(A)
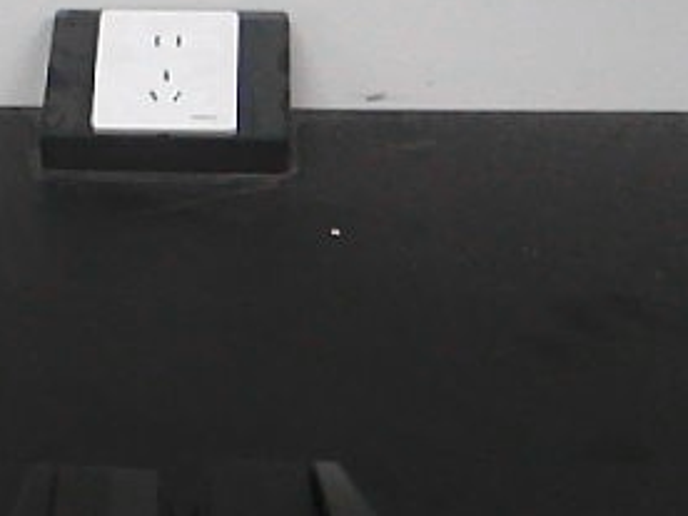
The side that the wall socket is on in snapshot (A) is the left.
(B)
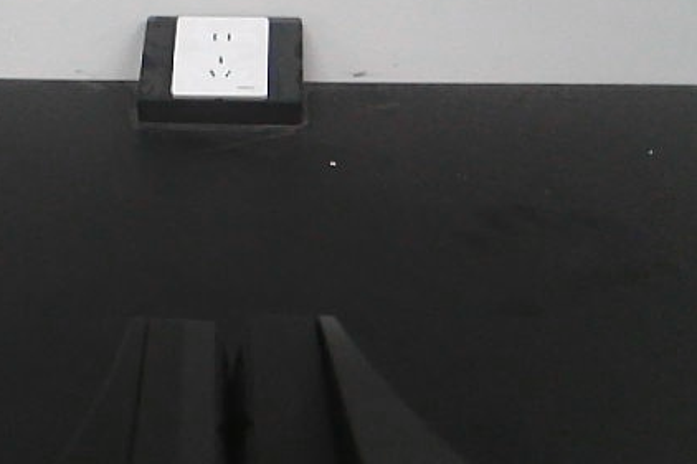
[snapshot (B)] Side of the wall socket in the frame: left.
